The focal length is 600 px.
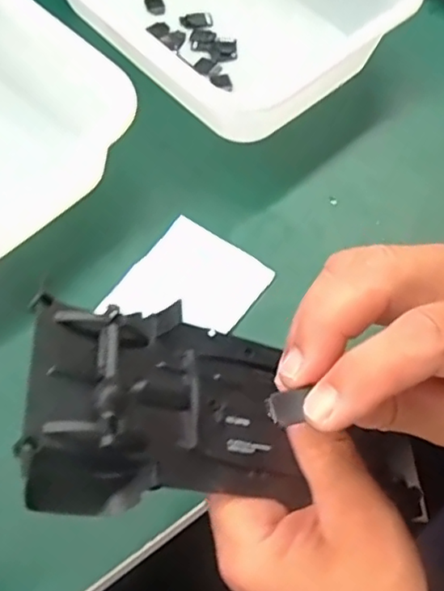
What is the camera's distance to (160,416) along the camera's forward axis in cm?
21.7

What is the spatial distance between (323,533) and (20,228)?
0.259m

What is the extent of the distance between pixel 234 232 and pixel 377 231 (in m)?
0.093

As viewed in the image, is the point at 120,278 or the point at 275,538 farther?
the point at 120,278

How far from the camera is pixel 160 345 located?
23.2 cm

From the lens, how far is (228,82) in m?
0.436

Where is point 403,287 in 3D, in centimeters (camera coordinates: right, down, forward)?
(5.7, -0.2, 18.6)

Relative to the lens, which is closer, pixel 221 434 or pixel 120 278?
pixel 221 434

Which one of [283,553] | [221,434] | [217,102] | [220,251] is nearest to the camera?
[283,553]

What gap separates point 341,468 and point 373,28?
0.979ft

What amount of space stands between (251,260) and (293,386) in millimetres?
180

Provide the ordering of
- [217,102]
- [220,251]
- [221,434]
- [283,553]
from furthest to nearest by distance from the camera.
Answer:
[217,102]
[220,251]
[221,434]
[283,553]

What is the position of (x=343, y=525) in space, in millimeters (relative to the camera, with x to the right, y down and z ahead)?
(43, 81, 208)

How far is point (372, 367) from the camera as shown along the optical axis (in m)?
0.175

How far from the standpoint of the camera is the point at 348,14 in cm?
44.8

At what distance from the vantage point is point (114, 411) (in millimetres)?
194

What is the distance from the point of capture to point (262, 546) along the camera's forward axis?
20.8 centimetres

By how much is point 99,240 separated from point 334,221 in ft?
0.482

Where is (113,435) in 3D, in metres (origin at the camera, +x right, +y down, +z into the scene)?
(-0.033, 0.044, 0.190)

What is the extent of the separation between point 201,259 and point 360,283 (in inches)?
7.58

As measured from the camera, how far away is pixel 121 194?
38.9 centimetres

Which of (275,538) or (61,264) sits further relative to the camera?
(61,264)

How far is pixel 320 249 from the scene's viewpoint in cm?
37.3
